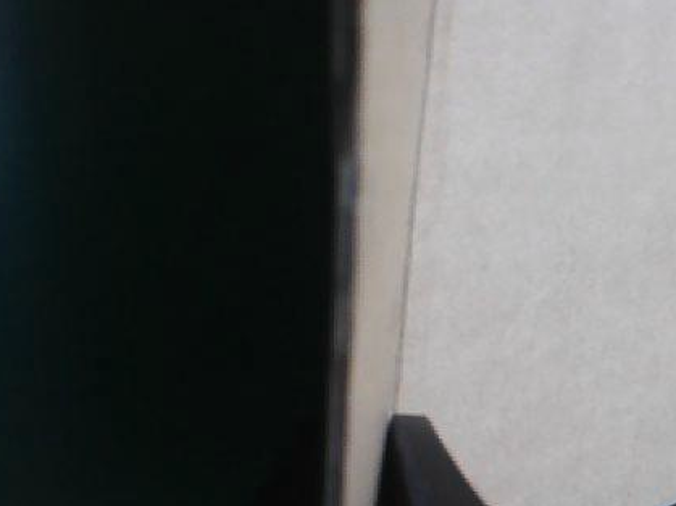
The distance between the camera and the spot at (329, 498) comes out to 93 mm.
The spot at (329, 498) and the spot at (415, 439) sit about 18 mm from each other.
The spot at (455, 490) is at a depth of 93 mm.
Between the spot at (415, 439) and the spot at (655, 8), the one closer to the camera is the spot at (415, 439).
The depth of the spot at (400, 490) is 94 mm.
The distance from the camera to the spot at (389, 434) is 108 mm.
The estimated depth of the spot at (450, 490) from the camera is 92 mm.
